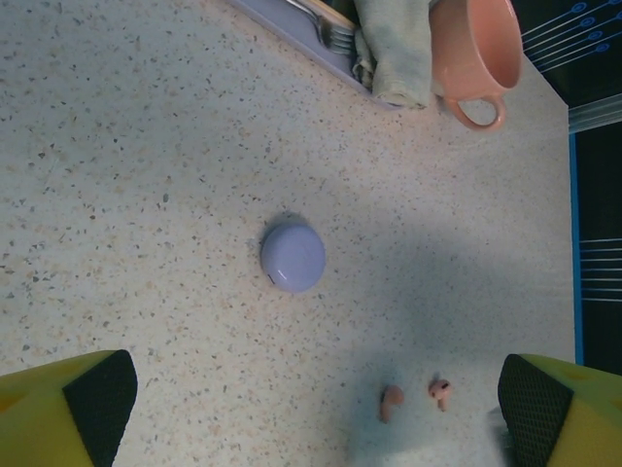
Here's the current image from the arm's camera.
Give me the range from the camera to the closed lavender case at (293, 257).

About 25.9cm from the camera.

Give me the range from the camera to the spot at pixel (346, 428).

About 29.9cm from the camera.

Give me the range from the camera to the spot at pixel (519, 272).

About 52.7cm from the camera.

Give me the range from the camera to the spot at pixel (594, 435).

About 6.4cm from the camera.

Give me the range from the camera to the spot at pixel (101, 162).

About 20.7cm from the camera.

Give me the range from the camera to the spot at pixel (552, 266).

About 60.7cm from the camera.

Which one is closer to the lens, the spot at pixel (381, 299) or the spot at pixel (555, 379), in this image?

It looks like the spot at pixel (555, 379) is nearer.

